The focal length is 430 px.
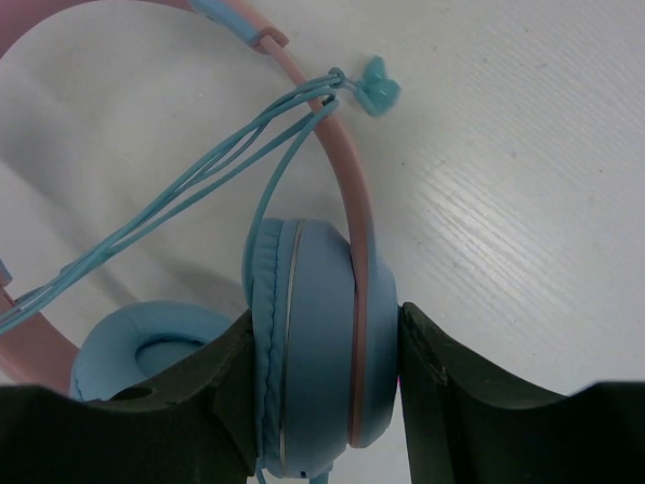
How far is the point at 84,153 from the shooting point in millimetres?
262

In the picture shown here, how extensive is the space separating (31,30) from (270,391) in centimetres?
26.3

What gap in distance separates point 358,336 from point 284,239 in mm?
36

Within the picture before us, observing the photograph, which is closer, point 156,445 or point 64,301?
point 156,445

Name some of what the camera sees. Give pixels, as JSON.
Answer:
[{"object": "thin pale blue cable", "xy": [182, 191]}]

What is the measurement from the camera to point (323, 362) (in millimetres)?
116

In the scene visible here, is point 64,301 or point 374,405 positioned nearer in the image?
point 374,405

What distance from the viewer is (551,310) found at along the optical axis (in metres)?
0.237

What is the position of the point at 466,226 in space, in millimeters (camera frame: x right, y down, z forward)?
(80, -8, 236)

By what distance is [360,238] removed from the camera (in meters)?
0.133

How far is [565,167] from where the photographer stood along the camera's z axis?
22.3cm

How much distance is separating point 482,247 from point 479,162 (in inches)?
1.83

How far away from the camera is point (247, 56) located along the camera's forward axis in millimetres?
238

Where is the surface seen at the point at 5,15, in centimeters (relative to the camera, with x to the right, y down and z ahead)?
(-14.4, -10.3, 20.1)

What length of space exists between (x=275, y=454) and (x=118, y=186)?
205 millimetres

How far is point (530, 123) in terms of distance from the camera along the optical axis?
222 millimetres

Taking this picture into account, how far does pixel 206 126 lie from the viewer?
9.78 inches

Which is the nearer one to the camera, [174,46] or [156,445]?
[156,445]
